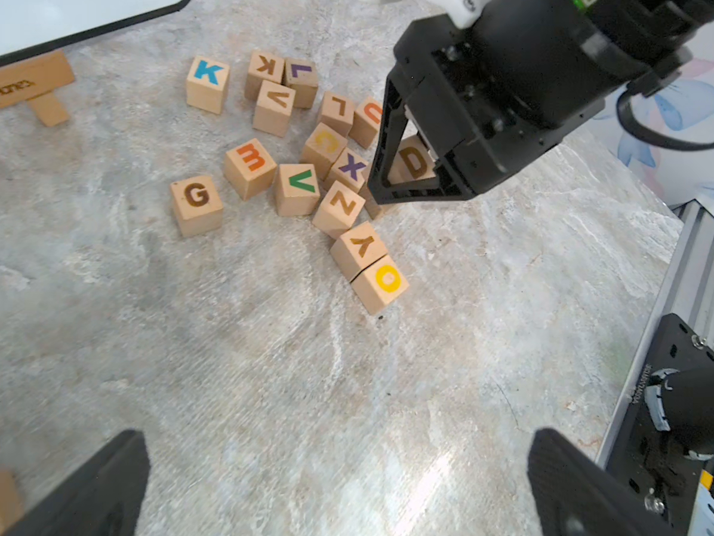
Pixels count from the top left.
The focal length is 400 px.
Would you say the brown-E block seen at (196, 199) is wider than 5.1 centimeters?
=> No
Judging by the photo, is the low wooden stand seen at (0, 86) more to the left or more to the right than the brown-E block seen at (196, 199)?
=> Left
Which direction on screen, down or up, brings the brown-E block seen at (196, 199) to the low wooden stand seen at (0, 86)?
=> Up
